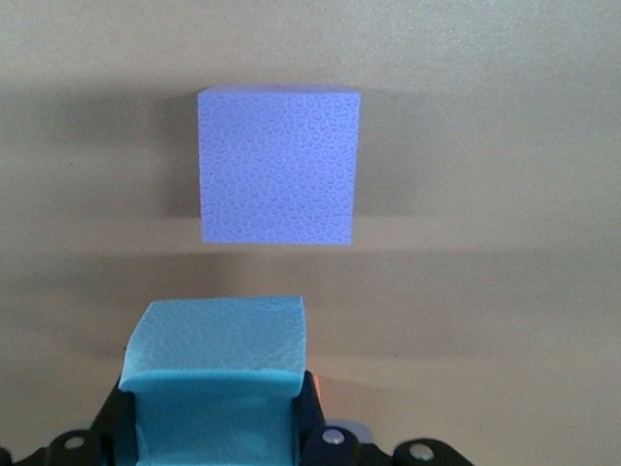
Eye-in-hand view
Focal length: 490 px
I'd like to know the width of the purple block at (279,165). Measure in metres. 0.059 m.
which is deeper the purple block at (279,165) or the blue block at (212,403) The purple block.
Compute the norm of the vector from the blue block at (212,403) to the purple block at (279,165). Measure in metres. 0.088 m.
